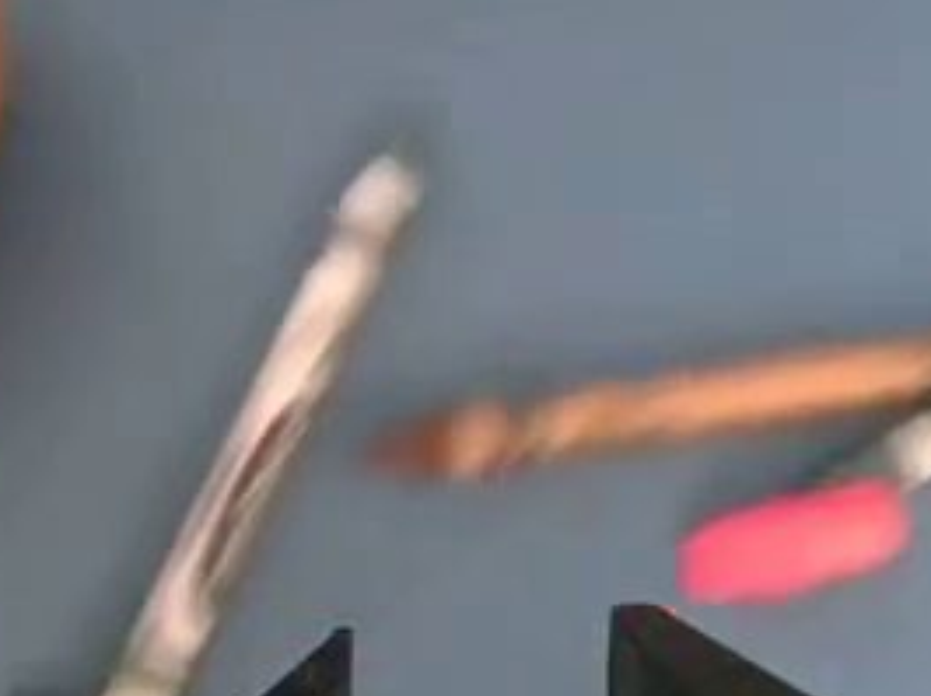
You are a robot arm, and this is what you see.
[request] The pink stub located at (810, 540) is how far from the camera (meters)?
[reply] 0.145 meters
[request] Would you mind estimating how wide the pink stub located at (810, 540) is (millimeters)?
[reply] 13 millimeters
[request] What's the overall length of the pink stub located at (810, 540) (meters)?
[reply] 0.030 meters
